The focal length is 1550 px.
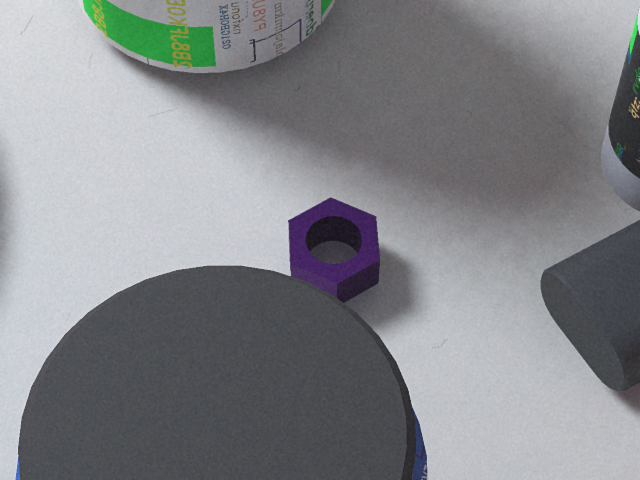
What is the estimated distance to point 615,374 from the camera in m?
0.43

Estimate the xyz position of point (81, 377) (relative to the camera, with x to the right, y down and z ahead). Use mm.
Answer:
(-49, 29, 322)

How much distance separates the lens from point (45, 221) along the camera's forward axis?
1.530 feet

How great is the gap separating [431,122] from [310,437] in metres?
0.19

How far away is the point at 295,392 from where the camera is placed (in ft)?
1.05

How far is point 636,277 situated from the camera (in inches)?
16.94

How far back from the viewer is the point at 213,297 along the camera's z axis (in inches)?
13.08

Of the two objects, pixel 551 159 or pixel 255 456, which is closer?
pixel 255 456

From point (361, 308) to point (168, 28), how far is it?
10.5 centimetres

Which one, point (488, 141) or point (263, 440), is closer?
point (263, 440)

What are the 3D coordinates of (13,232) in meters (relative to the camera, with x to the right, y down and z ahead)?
(-0.092, -0.002, 0.464)

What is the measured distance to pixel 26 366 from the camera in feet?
1.44

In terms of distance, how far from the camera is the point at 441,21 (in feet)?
1.67

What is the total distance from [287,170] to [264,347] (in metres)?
0.16

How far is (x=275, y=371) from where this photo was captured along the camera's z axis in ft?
1.06

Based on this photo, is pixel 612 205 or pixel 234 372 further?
pixel 612 205

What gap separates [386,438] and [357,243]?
0.15 metres
